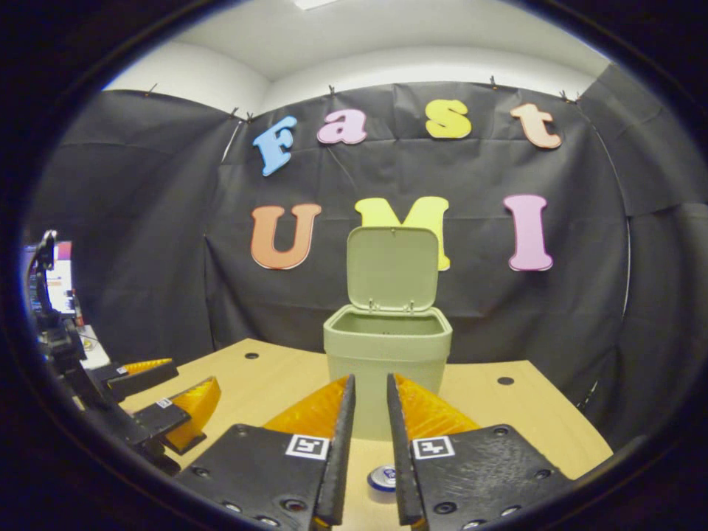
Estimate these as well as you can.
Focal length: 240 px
depth of the spot at pixel 459,189 (inches):
29.9
the spot at pixel 411,181 camera depth (inches):
32.6
measured depth of the spot at pixel 439,412 (inches):
3.1
depth order the spot at pixel 210,164 vs the spot at pixel 515,208 - farther:
spot at pixel 210,164
depth at the spot at pixel 330,146 (inches):
36.3
true distance the spot at pixel 411,181 to the spot at pixel 338,271 (inches):
18.9
the spot at pixel 338,271 range from camera (inches):
34.8
